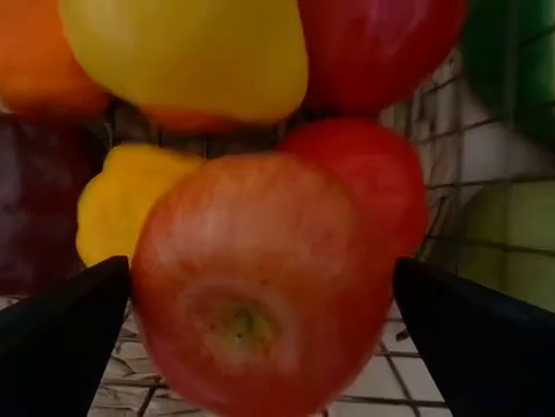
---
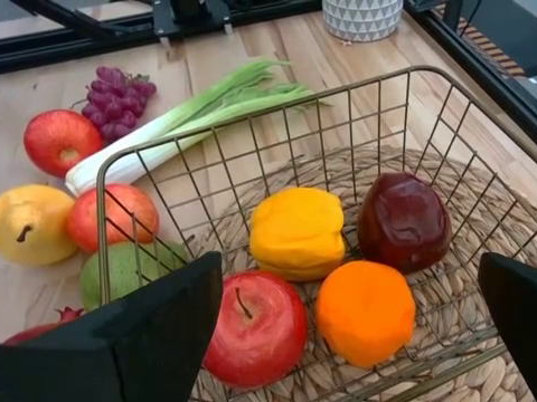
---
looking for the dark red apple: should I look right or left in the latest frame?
Right.
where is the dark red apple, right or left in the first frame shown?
Left.
